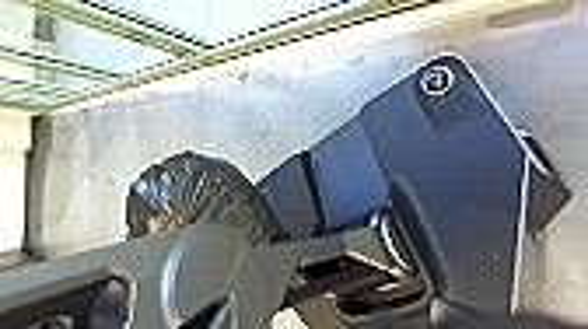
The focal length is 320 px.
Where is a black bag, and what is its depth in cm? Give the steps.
Position in the image: (197, 187)
Edge pixels: (131, 194), (264, 201)
Apparent size = sqrt((264 - 131)**2 + (201 - 194)**2) = 133 px
Actual size ~ 24.1 cm
Depth = focal length * actual size / apparent size = 320 * 24.1 / 133 = 58.0 cm
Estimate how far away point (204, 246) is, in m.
0.281
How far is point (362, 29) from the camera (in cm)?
97.0
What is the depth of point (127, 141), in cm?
213.4
